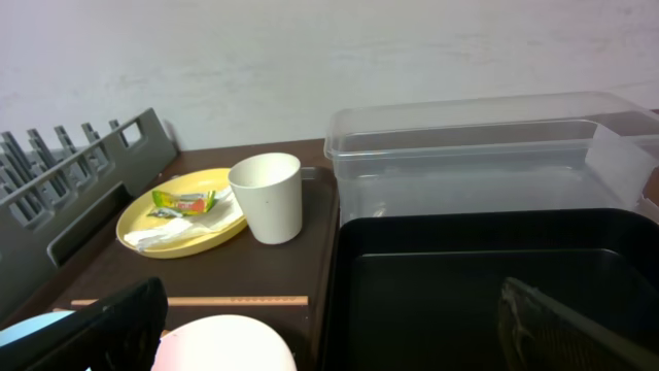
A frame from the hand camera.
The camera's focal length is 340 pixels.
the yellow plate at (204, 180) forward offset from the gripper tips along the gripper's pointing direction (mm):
384
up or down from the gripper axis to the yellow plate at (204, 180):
down
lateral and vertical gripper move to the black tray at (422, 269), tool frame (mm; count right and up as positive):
[90, -135]
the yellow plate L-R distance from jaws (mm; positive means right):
-186
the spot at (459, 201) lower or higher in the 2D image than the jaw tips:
higher
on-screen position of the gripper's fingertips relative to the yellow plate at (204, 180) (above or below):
below
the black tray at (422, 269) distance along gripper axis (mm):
184
